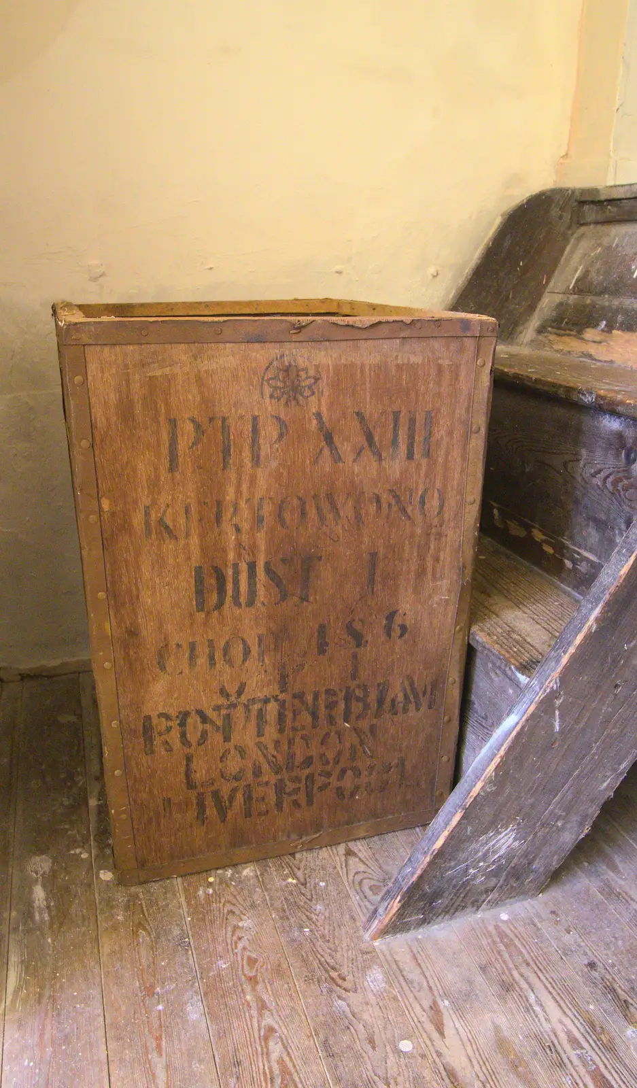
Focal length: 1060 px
[request] Quick check: width of the old wooden crate?
a) 27.1 cm
b) 65.9 cm
c) 42.2 cm
d) 102.8 cm
[reply] c
[request] Give me the longest visible dimension of the old wooden crate.
a) 61.0 cm
b) 28.4 cm
c) 13.2 cm
[reply] a
[request] What is the distance between the camera and the old wooden crate?
a) 116.4 cm
b) 69.6 cm
[reply] a
